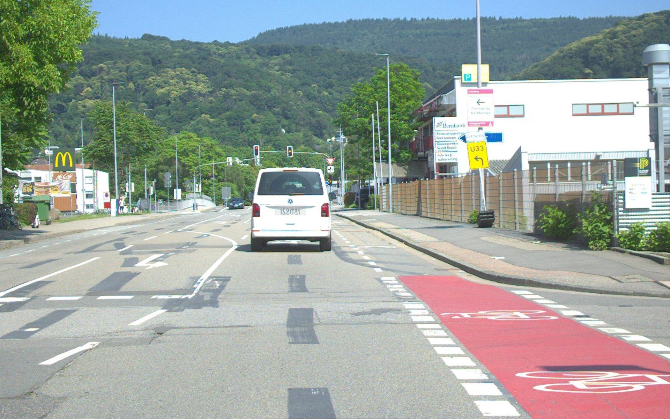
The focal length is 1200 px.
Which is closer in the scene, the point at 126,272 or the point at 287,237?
the point at 126,272

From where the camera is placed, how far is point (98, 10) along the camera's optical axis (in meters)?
43.1

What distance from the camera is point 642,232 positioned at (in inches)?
891

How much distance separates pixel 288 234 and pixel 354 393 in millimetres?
18419

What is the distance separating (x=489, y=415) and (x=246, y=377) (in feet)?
7.69

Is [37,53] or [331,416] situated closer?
[331,416]

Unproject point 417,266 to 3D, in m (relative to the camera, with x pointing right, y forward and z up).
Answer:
(1.62, 23.02, -1.16)

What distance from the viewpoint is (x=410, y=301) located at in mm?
15852

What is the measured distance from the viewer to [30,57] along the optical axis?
117 feet

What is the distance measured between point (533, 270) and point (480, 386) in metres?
11.1

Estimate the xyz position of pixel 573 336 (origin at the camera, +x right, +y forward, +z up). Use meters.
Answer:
(2.41, 11.97, -1.30)

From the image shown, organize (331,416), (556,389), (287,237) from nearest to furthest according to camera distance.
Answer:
1. (331,416)
2. (556,389)
3. (287,237)

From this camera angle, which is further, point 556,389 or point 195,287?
point 195,287

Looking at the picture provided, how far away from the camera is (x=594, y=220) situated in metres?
23.4

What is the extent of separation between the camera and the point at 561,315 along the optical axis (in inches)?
550

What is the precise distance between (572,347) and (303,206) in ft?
53.3

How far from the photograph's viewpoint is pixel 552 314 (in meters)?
14.1

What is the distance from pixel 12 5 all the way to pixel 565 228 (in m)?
17.7

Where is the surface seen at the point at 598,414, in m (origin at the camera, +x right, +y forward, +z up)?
(1.75, 7.87, -1.37)

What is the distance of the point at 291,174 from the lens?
88.9ft

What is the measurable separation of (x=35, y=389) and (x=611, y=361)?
4.73 m

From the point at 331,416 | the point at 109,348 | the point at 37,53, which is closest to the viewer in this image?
the point at 331,416

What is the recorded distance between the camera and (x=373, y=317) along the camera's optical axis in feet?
45.1
